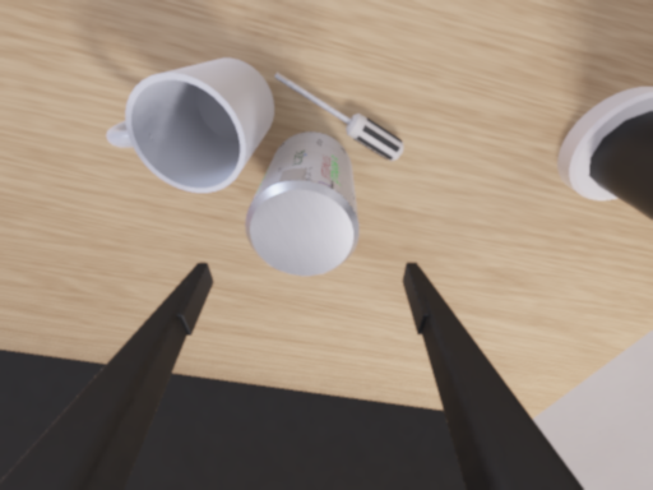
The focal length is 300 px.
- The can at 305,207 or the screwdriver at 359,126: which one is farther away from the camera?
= screwdriver
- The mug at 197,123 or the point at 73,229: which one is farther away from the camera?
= point at 73,229
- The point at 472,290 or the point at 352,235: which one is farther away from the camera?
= point at 472,290
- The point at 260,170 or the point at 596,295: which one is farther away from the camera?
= point at 596,295
